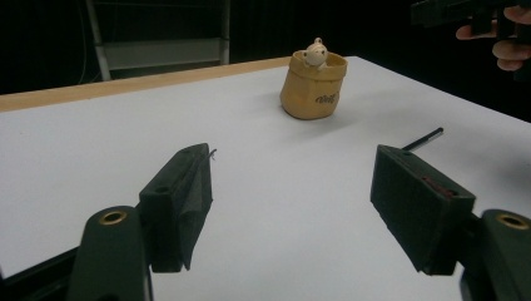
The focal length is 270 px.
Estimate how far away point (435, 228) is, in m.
0.069
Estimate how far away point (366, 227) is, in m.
0.242
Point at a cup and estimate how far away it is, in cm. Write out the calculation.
Location: (313, 88)
Endpoints: (302, 119), (324, 47)
Apparent span = √((324 − 302)² + (119 − 47)²) = 75 px
True span ≈ 9.7 cm
Distance = focal length × true span ÷ apparent span = 270 × 9.7 ÷ 75 = 34.9 cm
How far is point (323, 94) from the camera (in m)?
0.365
